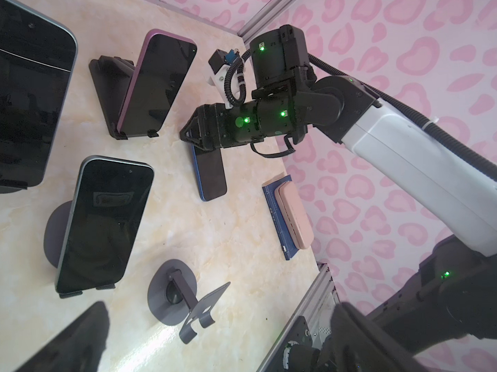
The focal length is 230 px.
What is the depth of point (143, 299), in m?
0.32
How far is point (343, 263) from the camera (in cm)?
71.5
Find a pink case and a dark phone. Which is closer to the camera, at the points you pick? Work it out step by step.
Pink case: at (287, 194), depth: about 58.4 cm
Dark phone: at (4, 53), depth: about 15.6 cm
Depths: 15.6 < 58.4
Closer to the camera: dark phone
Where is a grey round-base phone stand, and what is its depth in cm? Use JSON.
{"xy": [174, 304], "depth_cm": 34.7}
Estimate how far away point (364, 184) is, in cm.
62.7
